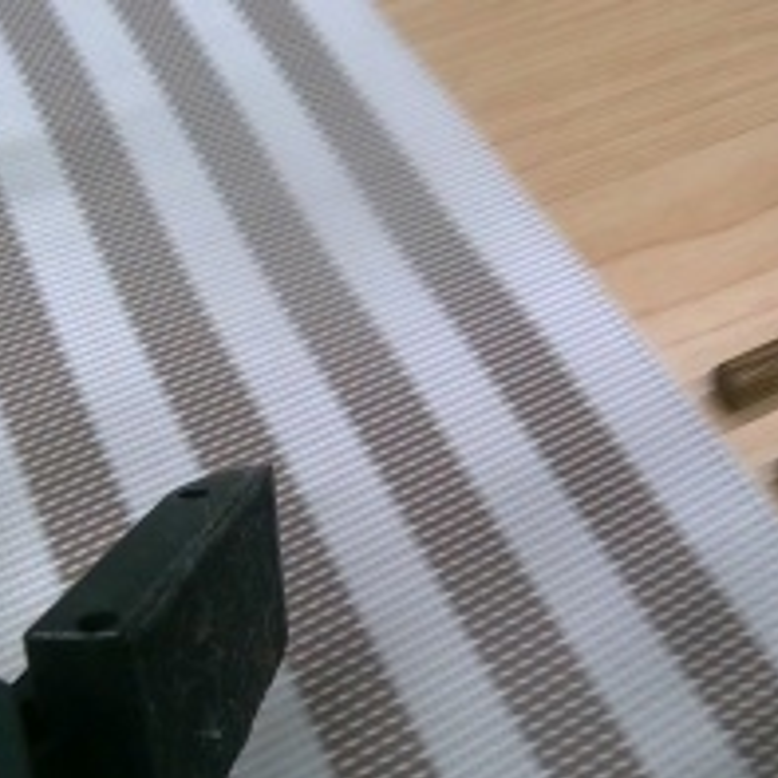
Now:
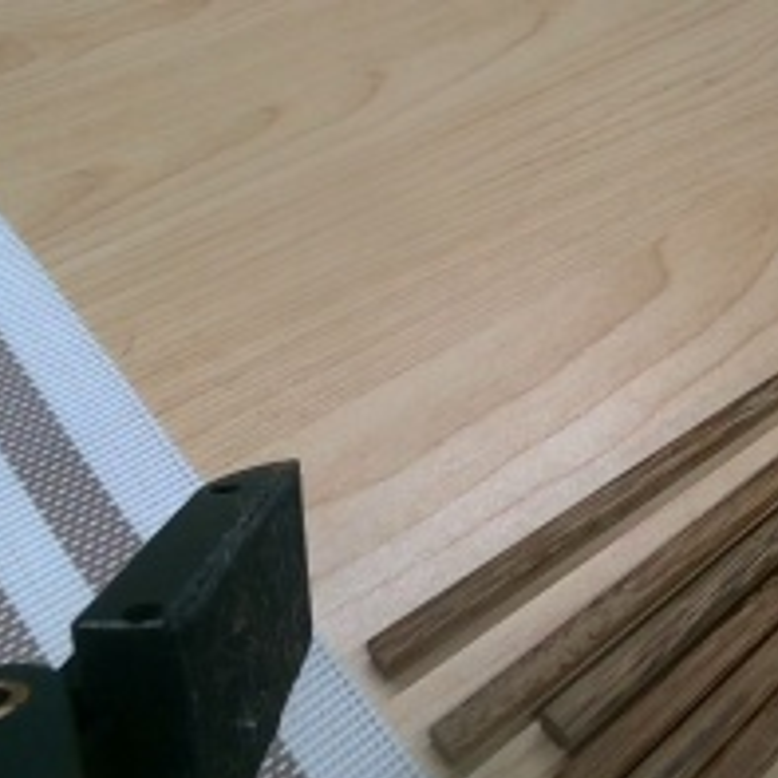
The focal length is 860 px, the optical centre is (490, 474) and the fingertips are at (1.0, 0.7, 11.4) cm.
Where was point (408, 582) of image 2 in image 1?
[753, 325]
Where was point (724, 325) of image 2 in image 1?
out of view
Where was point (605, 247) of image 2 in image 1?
out of view
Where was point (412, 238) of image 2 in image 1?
[746, 11]
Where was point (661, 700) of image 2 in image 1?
out of view
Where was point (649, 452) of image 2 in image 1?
out of view
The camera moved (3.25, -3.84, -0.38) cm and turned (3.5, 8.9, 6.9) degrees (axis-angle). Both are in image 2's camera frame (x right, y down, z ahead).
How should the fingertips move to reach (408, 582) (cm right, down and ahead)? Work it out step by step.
Match in image 1: (753, 325)
Lens distortion: small
Without the rotation = (753, 325) rotated by (-3.5, -8.9, -6.9) degrees = (595, 361)
Shift in y = 361 - 582 = -221 px
Pixels from centre = 361 - 474 = -113 px
Depth = (focal length · move down - pixels from centre · move ahead) / shift = (860 · (-3.84) - (-113) · (-0.38)) / (-221) = (-3302.4 - 42.94) / (-221) = -3345.34 / (-221) = 15.1 cm
Right of the camera = (x - centre x) · depth / focal length = (408 - 490) · 15.1 / 860 = -1.4 cm
Down from the camera = (y - centre y) · depth / focal length = (582 - 474) · 15.1 / 860 = 1.9 cm
From the fingertips = (right, down, depth) - fingertips = (-1.4, 1.9, 15.1) - (1.0, 0.7, 11.4) = (-2.4, 1.2, 3.7) cm
If I closed now, would that point be between the fingertips? no
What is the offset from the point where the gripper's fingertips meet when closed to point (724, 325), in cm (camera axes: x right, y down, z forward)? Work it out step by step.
Match in image 1: out of view, so can't triangulate
Depth by eye ≈ 19.6 cm
Right of the camera = (x - centre x) · depth / focal length = (724 - 490) · 19.6 / 860 = 5.3 cm
Down from the camera = (y - centre y) · depth / focal length = (325 - 474) · 19.6 / 860 = -3.4 cm
From the fingertips = (right, down, depth) - fingertips = (5.3, -3.4, 19.6) - (1.0, 0.7, 11.4) = (4.3, -4.1, 8.2) cm
If I closed now, would that point be between the fingertips? no
